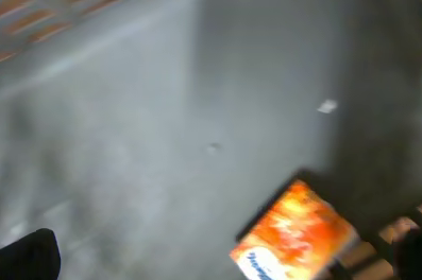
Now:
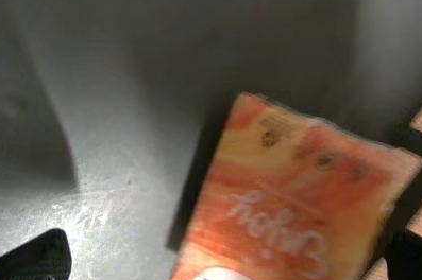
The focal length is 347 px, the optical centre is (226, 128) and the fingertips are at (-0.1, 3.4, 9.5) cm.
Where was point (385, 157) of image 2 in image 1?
[347, 225]
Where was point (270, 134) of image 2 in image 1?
[305, 199]
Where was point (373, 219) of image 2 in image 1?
[334, 247]
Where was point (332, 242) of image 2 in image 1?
[314, 249]
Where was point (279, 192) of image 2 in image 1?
[299, 223]
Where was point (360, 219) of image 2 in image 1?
[329, 245]
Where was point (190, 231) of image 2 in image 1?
[253, 229]
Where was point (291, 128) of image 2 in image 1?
[315, 201]
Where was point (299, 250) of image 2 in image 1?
[299, 248]
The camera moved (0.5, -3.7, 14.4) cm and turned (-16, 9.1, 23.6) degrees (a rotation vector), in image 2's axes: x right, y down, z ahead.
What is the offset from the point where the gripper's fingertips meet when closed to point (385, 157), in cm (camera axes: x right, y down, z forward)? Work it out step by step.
In image 1: (347, 225)
Lens distortion: small
Without the rotation = (347, 225) rotated by (16, -9.1, -23.6) degrees = (295, 84)
Shift in x = 295 - 385 = -90 px
Pixels from centre = 295 - 226 = 69 px
Depth = (focal length · move right - pixels from centre · move ahead) / shift = (347 · 0.5 - 69 · 14.4) / (-90) = (173.5 - 993.6) / (-90) = -820.1 / (-90) = 9.1 cm
Right of the camera = (x - centre x) · depth / focal length = (385 - 226) · 9.1 / 347 = 4.2 cm
Down from the camera = (y - centre y) · depth / focal length = (157 - 128) · 9.1 / 347 = 0.8 cm
Offset = (right, down, depth) - fingertips = (4.2, 0.8, 9.1) - (-0.1, 3.4, 9.5) = (4.3, -2.6, -0.4) cm
Would the fingertips close on that exact spot? no
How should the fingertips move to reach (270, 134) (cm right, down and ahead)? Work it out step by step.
In image 1: (305, 199)
Lens distortion: small
Without the rotation = (305, 199) rotated by (16, -9.1, -23.6) degrees = (251, 78)
Shift in y = 78 - 134 = -56 px
Pixels from centre = 78 - 128 = -50 px
Depth = (focal length · move down - pixels from centre · move ahead) / shift = (347 · (-3.7) - (-50) · 14.4) / (-56) = (-1283.9 - (-720)) / (-56) = -563.9 / (-56) = 10.1 cm
Right of the camera = (x - centre x) · depth / focal length = (270 - 226) · 10.1 / 347 = 1.3 cm
Down from the camera = (y - centre y) · depth / focal length = (134 - 128) · 10.1 / 347 = 0.2 cm
Offset = (right, down, depth) - fingertips = (1.3, 0.2, 10.1) - (-0.1, 3.4, 9.5) = (1.4, -3.2, 0.6) cm
Would the fingertips close on that exact spot? no
